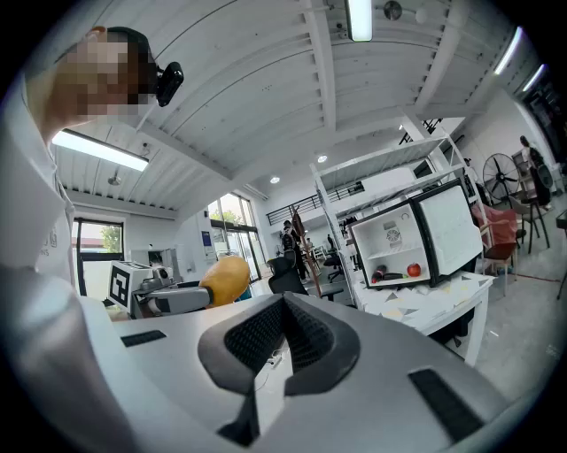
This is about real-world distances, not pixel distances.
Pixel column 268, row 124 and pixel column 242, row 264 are 2.0 m apart.
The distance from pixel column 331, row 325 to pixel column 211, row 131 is 2.0 m.
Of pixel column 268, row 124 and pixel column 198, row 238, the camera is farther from pixel column 198, row 238.
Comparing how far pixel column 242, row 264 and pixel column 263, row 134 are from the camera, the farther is pixel column 263, row 134.
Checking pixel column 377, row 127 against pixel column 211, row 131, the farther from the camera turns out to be pixel column 377, row 127.
